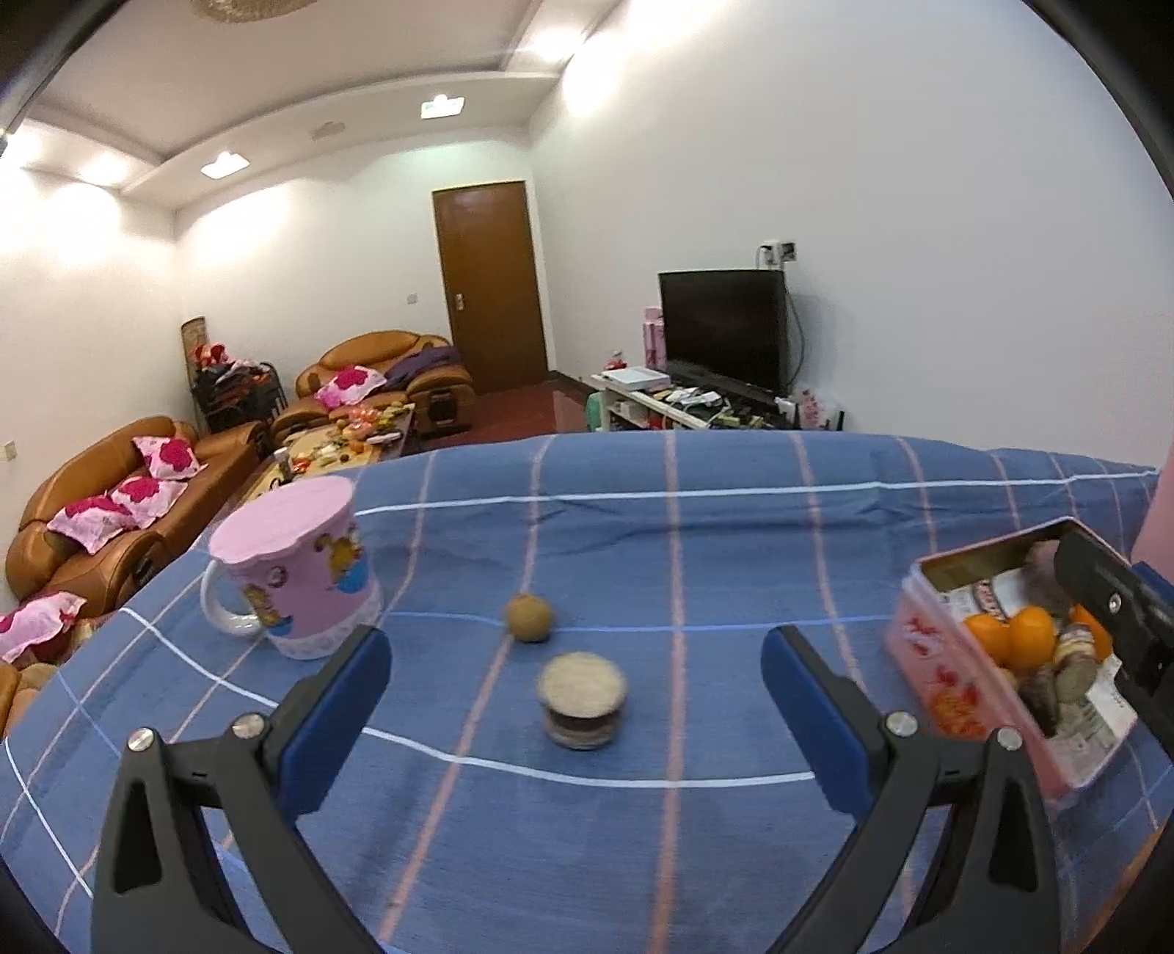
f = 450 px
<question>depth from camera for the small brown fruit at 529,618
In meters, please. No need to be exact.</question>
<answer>0.23 m</answer>
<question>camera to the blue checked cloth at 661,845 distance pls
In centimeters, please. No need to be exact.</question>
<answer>12 cm</answer>
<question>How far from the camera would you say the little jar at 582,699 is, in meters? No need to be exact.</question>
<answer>0.16 m</answer>
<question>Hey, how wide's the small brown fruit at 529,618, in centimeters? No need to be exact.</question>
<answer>3 cm</answer>
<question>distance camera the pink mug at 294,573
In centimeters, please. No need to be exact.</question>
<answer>20 cm</answer>
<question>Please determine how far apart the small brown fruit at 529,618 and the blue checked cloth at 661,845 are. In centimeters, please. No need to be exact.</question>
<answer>13 cm</answer>
